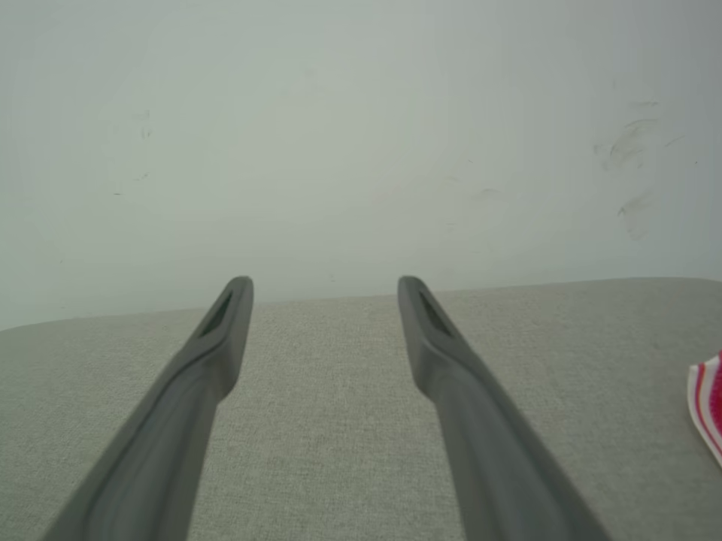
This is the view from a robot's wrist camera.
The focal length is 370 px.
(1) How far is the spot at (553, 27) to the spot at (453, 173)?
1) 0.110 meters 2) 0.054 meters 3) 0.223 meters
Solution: 3
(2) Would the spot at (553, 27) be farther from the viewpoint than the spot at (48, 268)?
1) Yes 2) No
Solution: 2
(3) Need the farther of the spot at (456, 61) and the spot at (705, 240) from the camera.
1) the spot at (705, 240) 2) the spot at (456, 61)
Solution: 1
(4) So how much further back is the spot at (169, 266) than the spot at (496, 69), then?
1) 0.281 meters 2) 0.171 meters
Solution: 2
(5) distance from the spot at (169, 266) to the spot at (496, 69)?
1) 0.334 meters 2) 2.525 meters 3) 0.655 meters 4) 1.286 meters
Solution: 3
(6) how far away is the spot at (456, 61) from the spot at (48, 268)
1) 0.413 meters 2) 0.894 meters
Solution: 2
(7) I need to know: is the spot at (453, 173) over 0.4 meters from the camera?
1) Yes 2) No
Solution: 1
